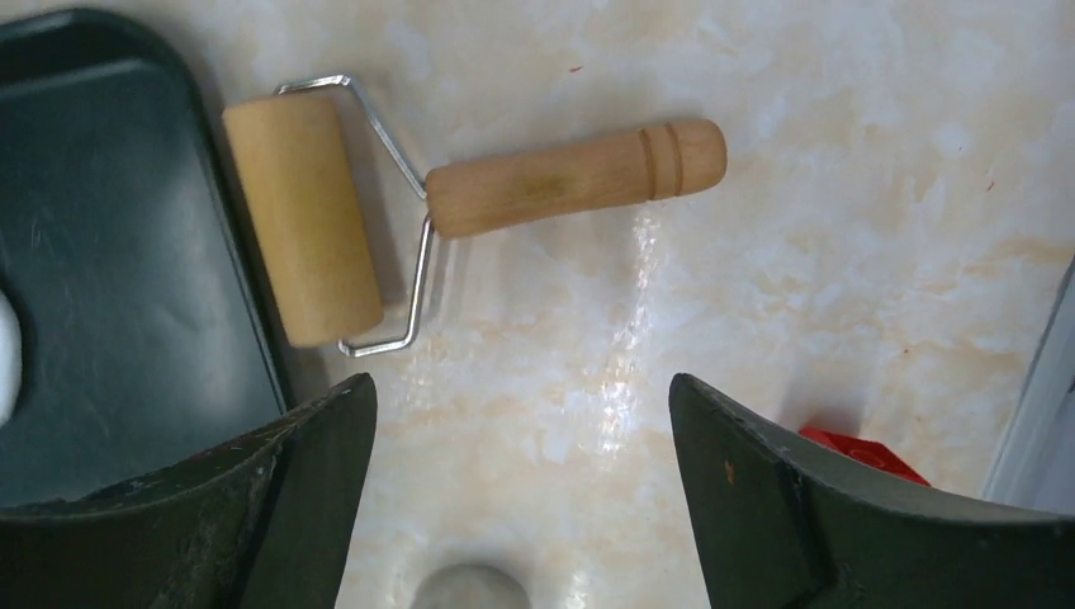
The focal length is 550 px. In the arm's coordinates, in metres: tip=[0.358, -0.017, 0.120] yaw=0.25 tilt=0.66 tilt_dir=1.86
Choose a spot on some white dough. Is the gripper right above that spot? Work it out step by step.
White dough: at (9, 322)
Where the gripper would land: (533, 307)
Gap right in the picture ≈ -0.243 m
Gap up in the picture ≈ -0.009 m
Picture right, in the arm's axes = (cos(yaw), sin(yaw)) = (cos(0.25), sin(0.25)) = (0.969, 0.247)
Picture up, in the arm's axes = (-sin(yaw), cos(yaw)) = (-0.247, 0.969)
Move = gap right × picture right + gap up × picture up = -0.243 × (0.969, 0.247) + (-0.009) × (-0.247, 0.969) = (-0.233, -0.069) m
New position = tip + move = (0.358, -0.017) + (-0.233, -0.069) = (0.125, -0.086) m
Length of the move = √((-0.233)² + (-0.069)²) = 0.243 m
Lined up (within 0.02 m)? 0.243 ≥ 0.02, so no
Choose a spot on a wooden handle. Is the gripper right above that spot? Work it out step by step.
Wooden handle: at (658, 161)
Where the gripper would land: (533, 307)
Gap right in the picture ≈ 0.047 m
Gap up in the picture ≈ 0.063 m
Picture right, in the arm's axes = (cos(yaw), sin(yaw)) = (cos(0.25), sin(0.25)) = (0.969, 0.247)
Picture up, in the arm's axes = (-sin(yaw), cos(yaw)) = (-0.247, 0.969)
Move = gap right × picture right + gap up × picture up = 0.047 × (0.969, 0.247) + 0.063 × (-0.247, 0.969) = (0.030, 0.073) m
New position = tip + move = (0.358, -0.017) + (0.030, 0.073) = (0.388, 0.056) m
Length of the move = √(0.030² + 0.073²) = 0.079 m
Lined up (within 0.02 m)? 0.079 ≥ 0.02, so no
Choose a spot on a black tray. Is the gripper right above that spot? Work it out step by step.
Black tray: at (151, 373)
Where the gripper would land: (533, 307)
Gap right in the picture ≈ -0.185 m
Gap up in the picture ≈ -0.035 m
Picture right, in the arm's axes = (cos(yaw), sin(yaw)) = (cos(0.25), sin(0.25)) = (0.969, 0.247)
Picture up, in the arm's axes = (-sin(yaw), cos(yaw)) = (-0.247, 0.969)
Move = gap right × picture right + gap up × picture up = -0.185 × (0.969, 0.247) + (-0.035) × (-0.247, 0.969) = (-0.171, -0.080) m
New position = tip + move = (0.358, -0.017) + (-0.171, -0.080) = (0.187, -0.097) m
Length of the move = √((-0.171)² + (-0.080)²) = 0.189 m
Lined up (within 0.02 m)? 0.189 ≥ 0.02, so no
